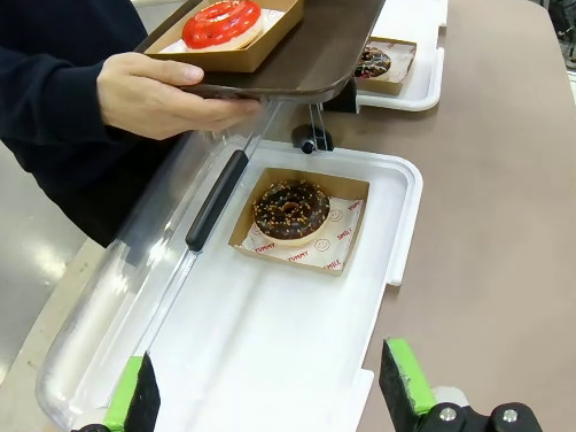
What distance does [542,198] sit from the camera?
489mm

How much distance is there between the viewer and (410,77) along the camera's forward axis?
0.649m

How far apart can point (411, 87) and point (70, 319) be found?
581 mm

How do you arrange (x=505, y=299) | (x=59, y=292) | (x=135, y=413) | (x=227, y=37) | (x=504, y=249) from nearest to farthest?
(x=135, y=413)
(x=227, y=37)
(x=505, y=299)
(x=504, y=249)
(x=59, y=292)

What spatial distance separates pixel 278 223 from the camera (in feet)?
1.594

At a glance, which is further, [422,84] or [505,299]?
[422,84]

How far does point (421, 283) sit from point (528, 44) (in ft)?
1.941

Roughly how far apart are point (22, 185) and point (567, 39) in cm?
338.8

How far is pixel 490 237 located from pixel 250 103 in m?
0.331

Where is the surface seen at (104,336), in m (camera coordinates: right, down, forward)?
(-0.139, 0.091, 0.286)

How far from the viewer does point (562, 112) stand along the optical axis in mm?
575

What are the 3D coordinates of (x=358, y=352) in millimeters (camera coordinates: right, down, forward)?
(73, 138, 405)

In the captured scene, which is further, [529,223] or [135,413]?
[529,223]

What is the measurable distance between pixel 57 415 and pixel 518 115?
2.317 feet

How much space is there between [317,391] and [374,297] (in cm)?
11.9

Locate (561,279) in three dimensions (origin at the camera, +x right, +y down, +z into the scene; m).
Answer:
(0.330, 0.072, 0.419)

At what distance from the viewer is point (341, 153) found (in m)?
0.551

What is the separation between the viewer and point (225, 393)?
0.403m

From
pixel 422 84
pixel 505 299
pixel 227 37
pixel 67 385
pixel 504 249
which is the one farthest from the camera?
pixel 422 84

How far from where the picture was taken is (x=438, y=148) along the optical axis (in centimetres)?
56.5

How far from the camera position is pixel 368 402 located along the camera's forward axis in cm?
38.5

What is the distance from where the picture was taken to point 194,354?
434 millimetres
